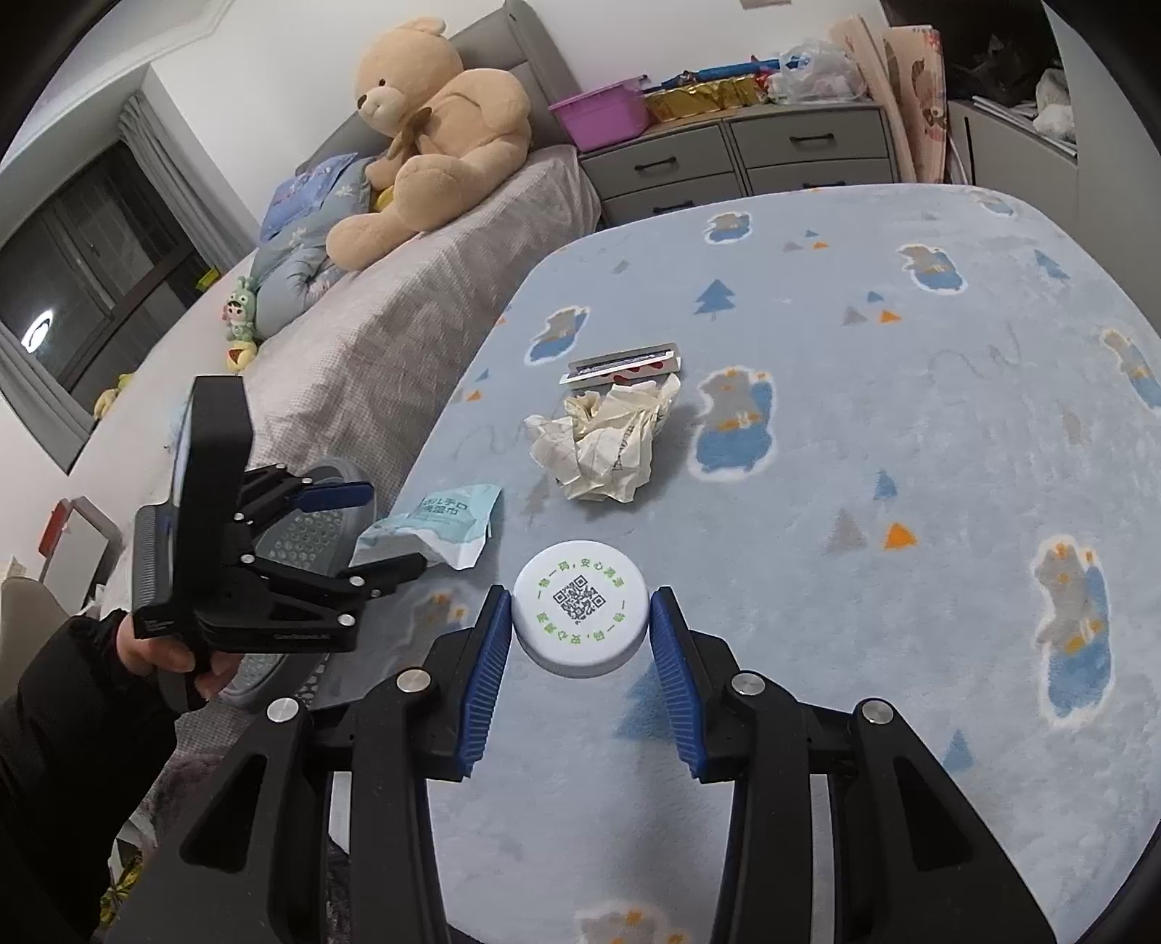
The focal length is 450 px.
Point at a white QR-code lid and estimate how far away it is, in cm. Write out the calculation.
Pixel: (578, 597)
Edges: (580, 540), (580, 677)
Size in the image = 677 - 540 = 137 px
True size ≈ 3.9 cm
Depth = focal length · true size / size in the image = 450 · 3.9 / 137 = 12.8 cm
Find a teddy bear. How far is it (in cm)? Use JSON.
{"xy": [457, 129], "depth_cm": 96.4}
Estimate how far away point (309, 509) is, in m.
0.253
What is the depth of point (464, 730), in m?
0.069
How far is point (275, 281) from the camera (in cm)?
119.5
